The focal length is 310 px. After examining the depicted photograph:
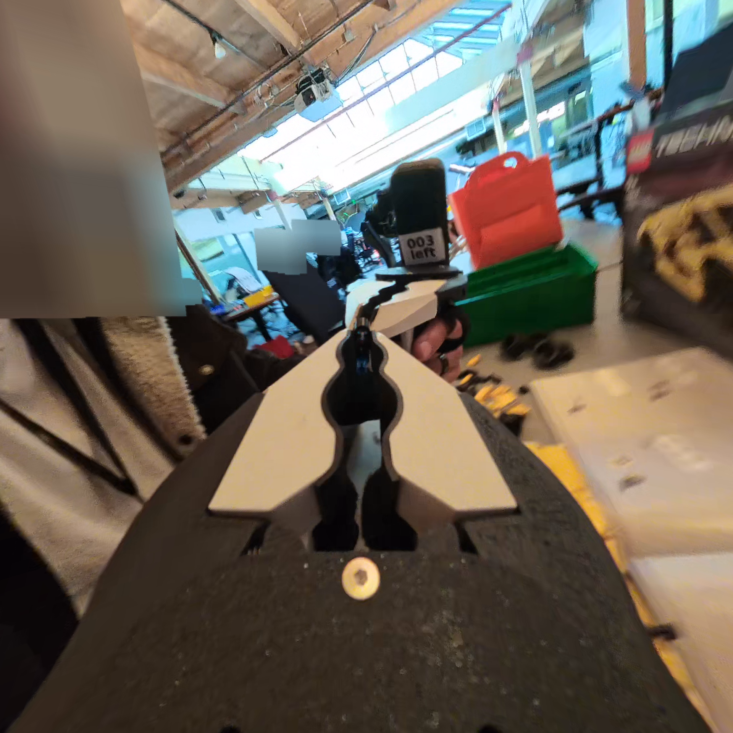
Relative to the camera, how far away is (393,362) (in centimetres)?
11.1

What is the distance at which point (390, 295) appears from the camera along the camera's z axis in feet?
0.745

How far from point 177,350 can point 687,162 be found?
0.606 meters

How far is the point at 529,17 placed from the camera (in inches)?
191.41

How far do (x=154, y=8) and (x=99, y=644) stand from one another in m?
4.774

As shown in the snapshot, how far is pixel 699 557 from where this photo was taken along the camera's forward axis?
205 millimetres

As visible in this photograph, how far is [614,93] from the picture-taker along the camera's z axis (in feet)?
15.034

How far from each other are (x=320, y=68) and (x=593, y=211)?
4378 millimetres

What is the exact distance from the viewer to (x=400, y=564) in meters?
0.051

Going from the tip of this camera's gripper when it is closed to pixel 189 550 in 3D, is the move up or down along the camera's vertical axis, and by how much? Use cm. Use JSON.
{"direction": "down", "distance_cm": 4.9}

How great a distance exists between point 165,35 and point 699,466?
200.49 inches

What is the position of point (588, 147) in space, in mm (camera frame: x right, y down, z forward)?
(3041, -3000, 4213)

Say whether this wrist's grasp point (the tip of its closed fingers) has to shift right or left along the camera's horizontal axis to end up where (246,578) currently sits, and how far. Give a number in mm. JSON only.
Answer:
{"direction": "left", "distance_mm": 19}

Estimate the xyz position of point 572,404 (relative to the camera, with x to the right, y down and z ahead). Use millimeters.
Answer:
(261, 48, 391)

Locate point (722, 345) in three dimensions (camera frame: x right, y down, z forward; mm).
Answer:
(416, -25, 359)

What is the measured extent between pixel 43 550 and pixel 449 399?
34.6 cm

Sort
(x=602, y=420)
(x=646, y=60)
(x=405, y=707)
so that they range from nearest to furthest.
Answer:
(x=405, y=707)
(x=602, y=420)
(x=646, y=60)

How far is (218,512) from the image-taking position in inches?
2.50

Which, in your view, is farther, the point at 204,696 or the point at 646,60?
the point at 646,60

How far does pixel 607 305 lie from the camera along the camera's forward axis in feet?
1.875

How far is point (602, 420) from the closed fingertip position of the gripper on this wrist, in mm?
345

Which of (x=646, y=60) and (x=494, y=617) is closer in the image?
(x=494, y=617)

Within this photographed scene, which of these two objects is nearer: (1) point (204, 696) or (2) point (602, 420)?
(1) point (204, 696)

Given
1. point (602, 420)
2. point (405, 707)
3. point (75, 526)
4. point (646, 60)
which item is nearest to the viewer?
point (405, 707)

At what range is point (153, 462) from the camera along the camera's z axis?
336 millimetres

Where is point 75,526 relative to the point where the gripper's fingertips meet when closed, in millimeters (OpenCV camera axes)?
(-250, 153, 113)

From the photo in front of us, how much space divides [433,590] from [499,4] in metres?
7.787
